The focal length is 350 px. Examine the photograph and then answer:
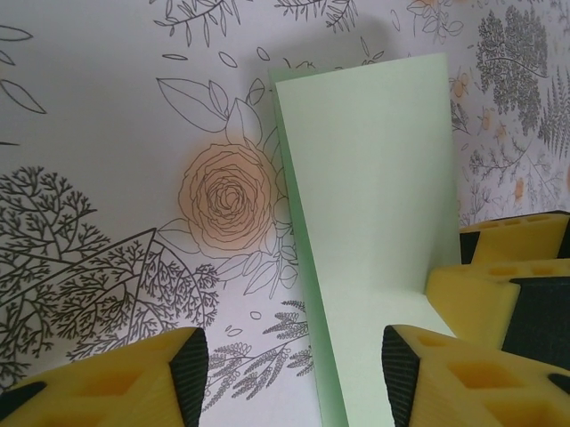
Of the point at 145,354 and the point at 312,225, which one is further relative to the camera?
the point at 312,225

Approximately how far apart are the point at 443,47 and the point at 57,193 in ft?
0.709

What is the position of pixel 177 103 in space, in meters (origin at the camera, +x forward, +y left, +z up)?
(0.109, 0.035, 0.035)

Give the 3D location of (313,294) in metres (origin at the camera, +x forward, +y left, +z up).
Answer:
(0.149, -0.011, -0.035)

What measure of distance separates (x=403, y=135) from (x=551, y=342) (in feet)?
0.287

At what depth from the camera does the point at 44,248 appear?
90mm

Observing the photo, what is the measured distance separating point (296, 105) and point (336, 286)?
72 millimetres

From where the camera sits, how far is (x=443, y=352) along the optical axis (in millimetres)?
72

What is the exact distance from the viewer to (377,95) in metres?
0.133

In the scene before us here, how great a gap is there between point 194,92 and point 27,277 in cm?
7.1

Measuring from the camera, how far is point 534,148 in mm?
326

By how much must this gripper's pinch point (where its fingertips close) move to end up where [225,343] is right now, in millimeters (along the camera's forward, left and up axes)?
(33, 25, -13)

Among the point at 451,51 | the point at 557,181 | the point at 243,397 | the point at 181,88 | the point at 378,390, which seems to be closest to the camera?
the point at 181,88

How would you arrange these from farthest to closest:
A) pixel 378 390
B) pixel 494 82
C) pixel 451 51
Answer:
1. pixel 494 82
2. pixel 451 51
3. pixel 378 390

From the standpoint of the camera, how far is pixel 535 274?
12.1 cm

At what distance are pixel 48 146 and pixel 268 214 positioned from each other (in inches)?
2.90

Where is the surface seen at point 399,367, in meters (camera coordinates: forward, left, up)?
(0.081, -0.026, -0.036)

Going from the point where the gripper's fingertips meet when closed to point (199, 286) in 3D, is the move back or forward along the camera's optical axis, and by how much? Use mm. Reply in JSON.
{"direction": "forward", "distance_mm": 25}

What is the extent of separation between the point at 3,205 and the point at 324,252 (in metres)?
0.098

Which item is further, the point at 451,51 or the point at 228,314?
the point at 451,51

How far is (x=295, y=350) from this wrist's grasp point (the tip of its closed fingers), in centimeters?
6.0

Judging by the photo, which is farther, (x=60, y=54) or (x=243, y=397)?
(x=243, y=397)

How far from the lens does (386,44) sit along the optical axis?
0.173 meters

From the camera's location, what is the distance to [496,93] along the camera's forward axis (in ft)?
0.858

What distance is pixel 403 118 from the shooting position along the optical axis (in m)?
0.138

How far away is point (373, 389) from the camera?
15.9 centimetres

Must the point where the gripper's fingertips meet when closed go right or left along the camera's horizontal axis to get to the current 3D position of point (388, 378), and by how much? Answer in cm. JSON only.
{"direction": "right", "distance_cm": 2.4}
